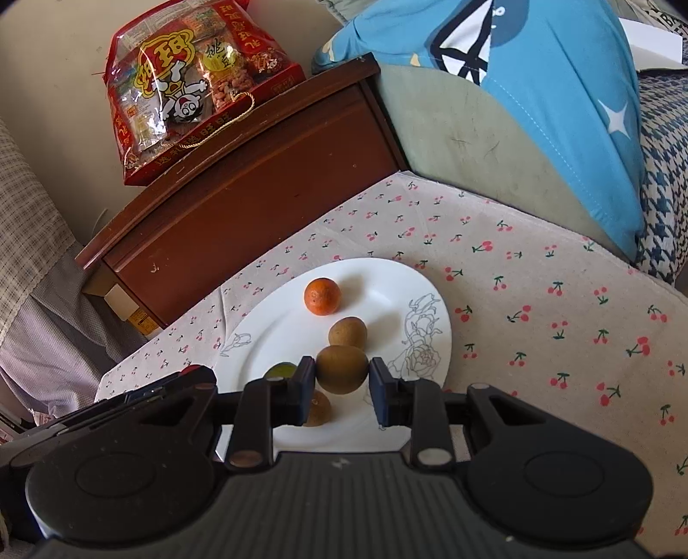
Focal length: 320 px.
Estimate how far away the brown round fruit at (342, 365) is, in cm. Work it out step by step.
Physical size ≈ 2.1 cm
Edges: (342, 345), (342, 394)
Apparent size = 394 - 345 = 49 px
Depth = focal length · physical size / apparent size = 320 · 2.1 / 49 = 13.7 cm
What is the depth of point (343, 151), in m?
0.39
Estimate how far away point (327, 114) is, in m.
0.36
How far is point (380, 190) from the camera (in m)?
0.40
